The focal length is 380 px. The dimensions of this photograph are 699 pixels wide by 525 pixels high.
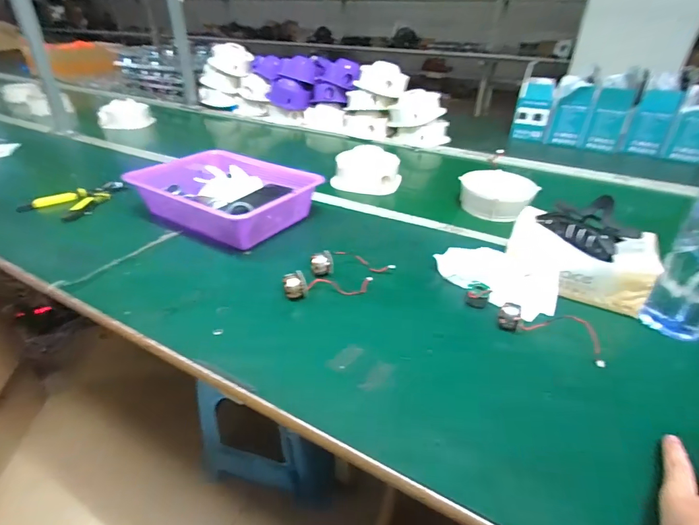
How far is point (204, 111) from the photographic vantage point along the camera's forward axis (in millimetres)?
1381

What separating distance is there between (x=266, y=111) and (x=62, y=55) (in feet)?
4.722

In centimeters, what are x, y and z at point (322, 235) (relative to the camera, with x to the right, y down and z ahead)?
(-4.3, -4.4, 61.4)

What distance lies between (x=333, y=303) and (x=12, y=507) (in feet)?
3.526

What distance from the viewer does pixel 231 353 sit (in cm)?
41.9

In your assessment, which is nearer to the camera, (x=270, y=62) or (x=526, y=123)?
(x=526, y=123)

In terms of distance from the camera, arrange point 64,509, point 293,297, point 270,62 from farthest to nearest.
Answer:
point 270,62 → point 64,509 → point 293,297

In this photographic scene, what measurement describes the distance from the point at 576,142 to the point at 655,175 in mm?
206

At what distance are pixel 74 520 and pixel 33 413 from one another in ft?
1.518

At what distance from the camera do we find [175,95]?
1.574m

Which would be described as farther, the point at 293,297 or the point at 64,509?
the point at 64,509

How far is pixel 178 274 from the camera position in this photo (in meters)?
0.498

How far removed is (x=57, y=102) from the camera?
3.342 ft

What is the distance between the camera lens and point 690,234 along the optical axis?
39.6 centimetres

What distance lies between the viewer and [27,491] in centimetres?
95.4

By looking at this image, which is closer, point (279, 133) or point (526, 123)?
point (526, 123)

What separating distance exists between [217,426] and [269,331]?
2.061 ft

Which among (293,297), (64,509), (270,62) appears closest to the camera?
(293,297)

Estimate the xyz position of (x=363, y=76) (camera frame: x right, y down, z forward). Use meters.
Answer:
(0.040, -0.522, 1.074)

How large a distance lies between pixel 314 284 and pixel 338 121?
2.673 ft

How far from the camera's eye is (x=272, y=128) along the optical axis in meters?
1.242

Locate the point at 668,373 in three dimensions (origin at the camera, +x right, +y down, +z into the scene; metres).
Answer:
(0.355, 0.124, 0.426)

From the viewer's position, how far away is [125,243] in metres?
0.648
